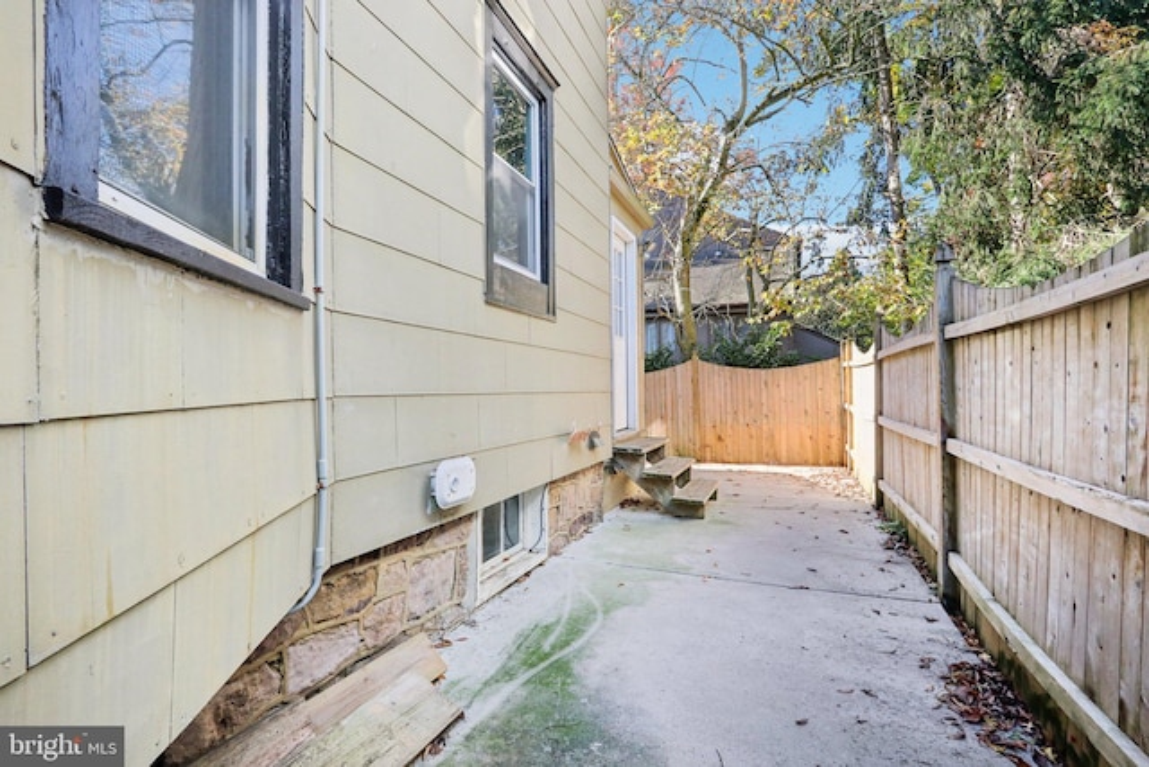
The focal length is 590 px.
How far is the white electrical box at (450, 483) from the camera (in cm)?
284.4
